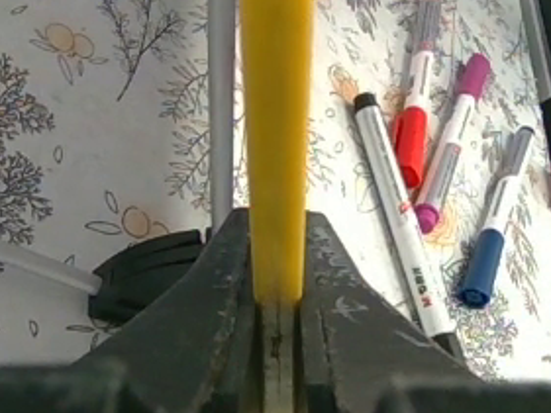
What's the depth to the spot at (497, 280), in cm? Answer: Roughly 35.8 cm.
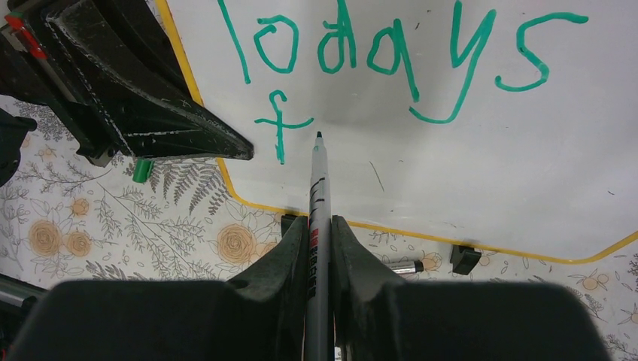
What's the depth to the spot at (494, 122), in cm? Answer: Roughly 16.8 cm.
